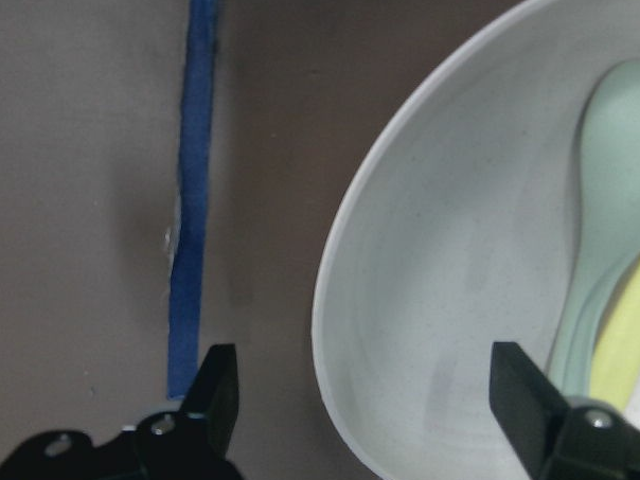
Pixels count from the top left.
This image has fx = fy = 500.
Prompt: How far from the camera would you say pixel <142, 160> is?
Response: Around 14.7 cm.

Prompt: Pixel <315, 416> and pixel <520, 6>: which of them is farther from the lens?
Response: Pixel <315, 416>.

Prompt: Along the viewing direction, how far away is pixel <389, 235>?
Response: Around 17.3 cm.

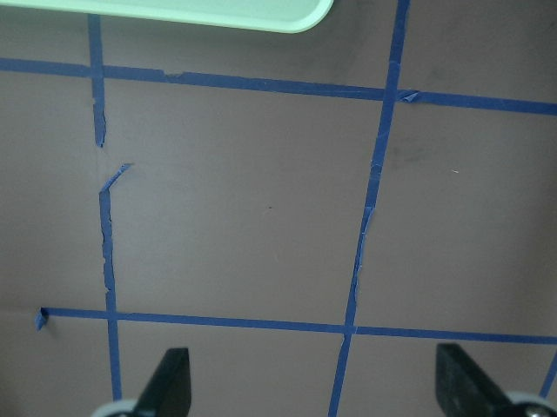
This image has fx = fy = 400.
Prompt: How far from the camera would you say pixel <253, 403> is?
Response: Around 45.6 cm.

Prompt: Pixel <525, 221> and pixel <338, 30>: which of them is farther from the lens?
Response: Pixel <525, 221>.

Prompt: Along the viewing direction, how far away is pixel <459, 117>?
Response: Around 35.0 cm.

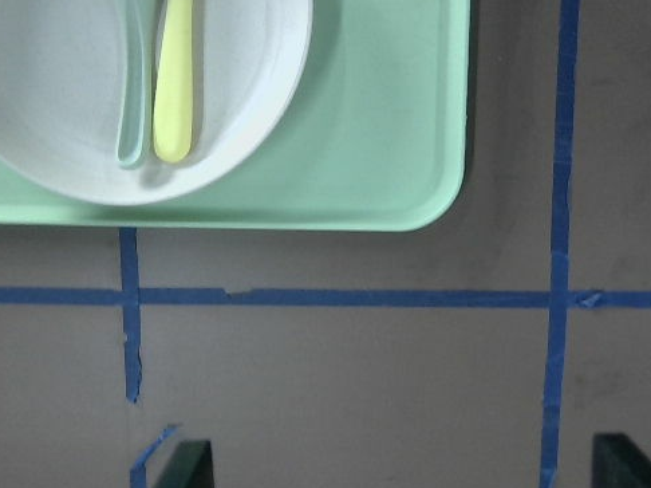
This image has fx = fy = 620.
Prompt: How far from the camera would you say pixel <102, 82> is?
Response: Around 34.2 cm.

Prompt: Along the viewing direction, how far away is pixel <202, 55>?
Response: Around 33.6 cm.

